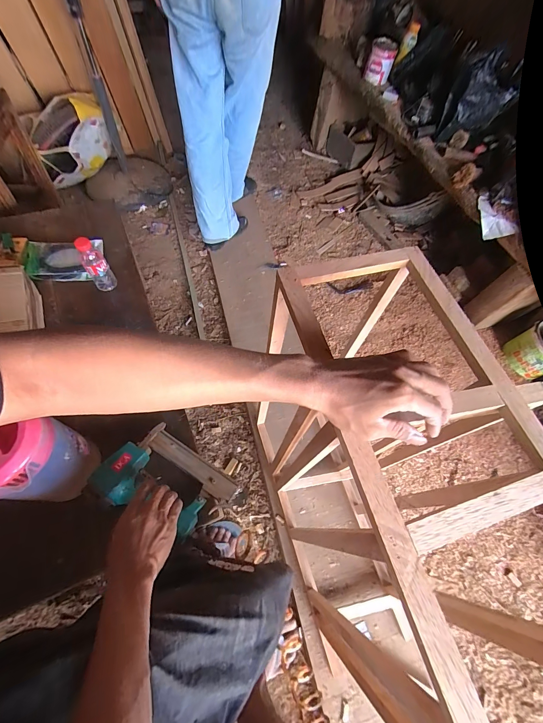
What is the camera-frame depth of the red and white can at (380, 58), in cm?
132.7
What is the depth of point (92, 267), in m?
0.725
